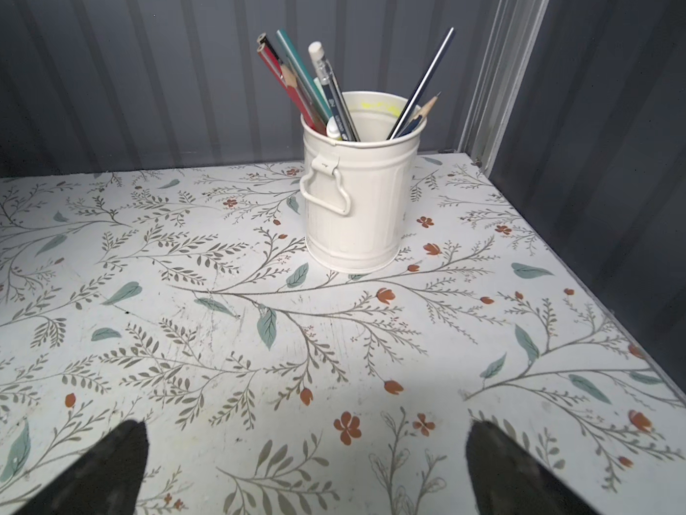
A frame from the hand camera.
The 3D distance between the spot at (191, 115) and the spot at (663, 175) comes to 47.6 cm.
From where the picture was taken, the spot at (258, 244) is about 31.5 cm away.
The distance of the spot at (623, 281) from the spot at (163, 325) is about 39.5 cm.
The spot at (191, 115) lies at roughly 41.0 cm from the camera.
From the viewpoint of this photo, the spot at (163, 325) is 24.4 cm away.
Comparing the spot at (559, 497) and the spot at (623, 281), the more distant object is the spot at (623, 281).
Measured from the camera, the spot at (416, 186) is 40.1 cm away.
